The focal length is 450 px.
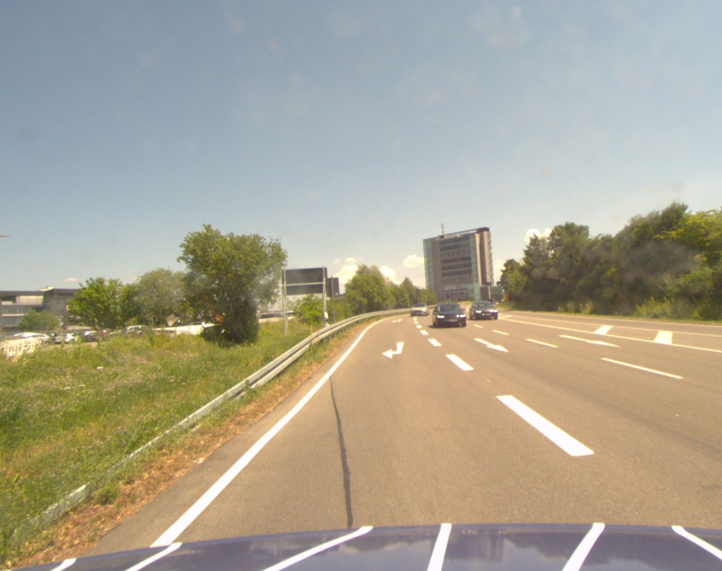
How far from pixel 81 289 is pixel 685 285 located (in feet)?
244

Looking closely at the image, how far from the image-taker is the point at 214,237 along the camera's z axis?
1211 inches

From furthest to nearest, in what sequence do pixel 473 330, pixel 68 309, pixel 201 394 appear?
pixel 68 309
pixel 473 330
pixel 201 394

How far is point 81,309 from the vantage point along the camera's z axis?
71961 millimetres

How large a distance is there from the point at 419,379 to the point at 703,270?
23.4m

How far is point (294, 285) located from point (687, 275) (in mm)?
25756

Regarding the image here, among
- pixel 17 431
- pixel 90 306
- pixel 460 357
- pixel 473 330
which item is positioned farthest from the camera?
pixel 90 306

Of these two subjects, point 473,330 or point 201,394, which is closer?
point 201,394

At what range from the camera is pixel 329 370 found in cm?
1195

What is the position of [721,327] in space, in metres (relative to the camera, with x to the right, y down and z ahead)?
(16.87, 1.95, 18.22)

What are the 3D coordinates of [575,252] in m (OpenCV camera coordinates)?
(22.98, -3.52, 44.52)

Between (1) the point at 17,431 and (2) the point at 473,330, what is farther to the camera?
(2) the point at 473,330

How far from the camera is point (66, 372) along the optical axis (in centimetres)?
1824

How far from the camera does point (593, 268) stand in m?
41.7

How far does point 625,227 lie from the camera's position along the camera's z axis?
34998 millimetres

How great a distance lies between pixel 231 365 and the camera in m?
12.9

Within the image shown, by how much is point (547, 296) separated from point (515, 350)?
145 feet

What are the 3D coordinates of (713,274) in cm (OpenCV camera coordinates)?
(2148, -70, 2385)

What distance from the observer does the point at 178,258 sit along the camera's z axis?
32.0 metres

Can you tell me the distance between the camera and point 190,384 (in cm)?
1057

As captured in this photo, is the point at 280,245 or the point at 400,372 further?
the point at 280,245

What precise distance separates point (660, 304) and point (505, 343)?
18235 mm

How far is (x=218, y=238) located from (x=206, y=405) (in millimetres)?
25833
